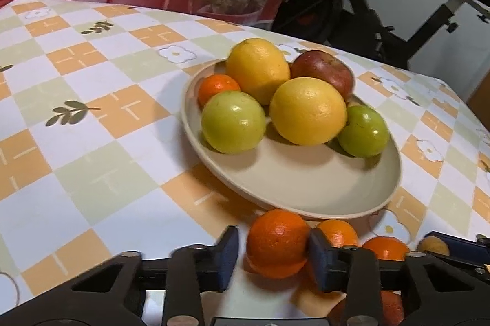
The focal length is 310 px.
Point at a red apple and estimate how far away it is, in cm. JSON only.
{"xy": [313, 64], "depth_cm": 26.4}
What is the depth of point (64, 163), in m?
0.177
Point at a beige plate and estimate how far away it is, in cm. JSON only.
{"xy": [313, 181], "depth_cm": 23.7}
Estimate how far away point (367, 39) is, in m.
1.141
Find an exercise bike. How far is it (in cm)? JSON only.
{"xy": [311, 12], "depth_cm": 125.5}
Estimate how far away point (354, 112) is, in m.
0.257
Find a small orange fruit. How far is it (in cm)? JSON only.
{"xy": [213, 84], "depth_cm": 23.8}
